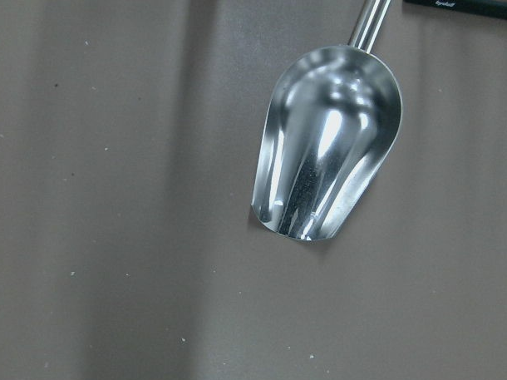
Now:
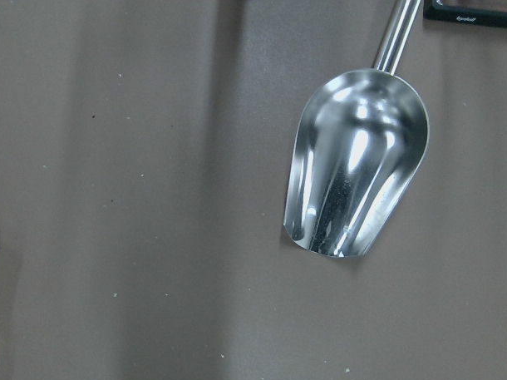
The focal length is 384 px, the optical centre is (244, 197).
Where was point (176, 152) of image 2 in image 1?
[143, 127]
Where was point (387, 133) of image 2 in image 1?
[361, 115]
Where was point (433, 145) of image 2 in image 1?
[407, 130]
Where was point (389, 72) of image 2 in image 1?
[365, 50]
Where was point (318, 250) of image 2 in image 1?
[287, 233]
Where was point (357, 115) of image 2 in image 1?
[331, 96]
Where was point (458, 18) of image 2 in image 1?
[437, 3]
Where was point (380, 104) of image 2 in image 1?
[354, 84]
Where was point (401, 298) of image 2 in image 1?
[369, 285]
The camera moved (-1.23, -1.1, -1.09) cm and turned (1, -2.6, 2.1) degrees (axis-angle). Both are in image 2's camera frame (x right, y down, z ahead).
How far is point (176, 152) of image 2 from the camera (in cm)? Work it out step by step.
Match in image 1: (143, 127)
Lens distortion: small
Corrected for the turn = (143, 127) rotated by (-1, 2.6, -2.1) degrees = (159, 138)
Parallax in x = 159 - 176 = -17 px
Pixels from centre = 159 - 244 = -85 px
Depth = (focal length * move right - pixels from centre * move ahead) / parallax = (384 * (-1.23) - (-85) * (-1.09)) / (-17) = (-472.32 - 92.65) / (-17) = -564.97 / (-17) = 33.2 cm
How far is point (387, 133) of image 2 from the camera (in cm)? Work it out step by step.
Match in image 1: (361, 115)
Lens distortion: small
Corrected for the turn = (361, 115) rotated by (-1, 2.6, -2.1) degrees = (377, 116)
Parallax in y = 116 - 133 = -17 px
Pixels from centre = 116 - 197 = -81 px
Depth = (focal length * move down - pixels from centre * move ahead) / parallax = (384 * (-1.1) - (-81) * (-1.09)) / (-17) = (-422.4 - 88.29) / (-17) = -510.69 / (-17) = 30.0 cm
